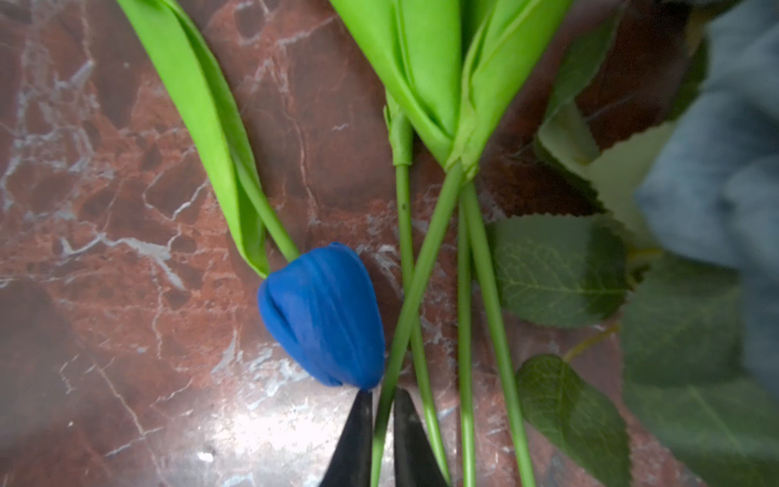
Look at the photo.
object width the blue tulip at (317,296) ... 3.1 cm.
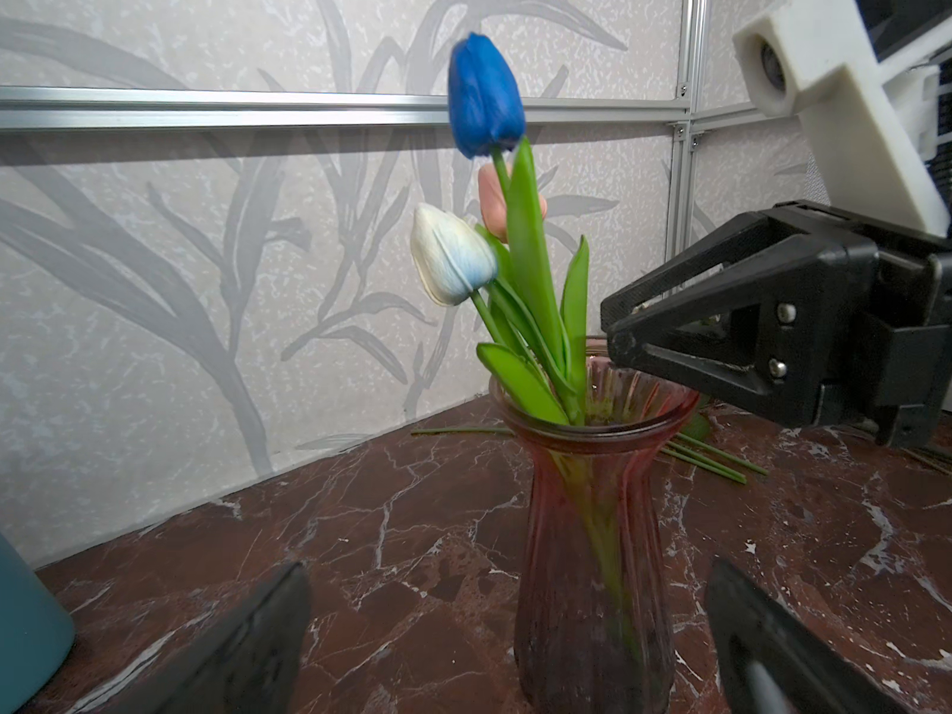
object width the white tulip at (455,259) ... 4.1 cm.
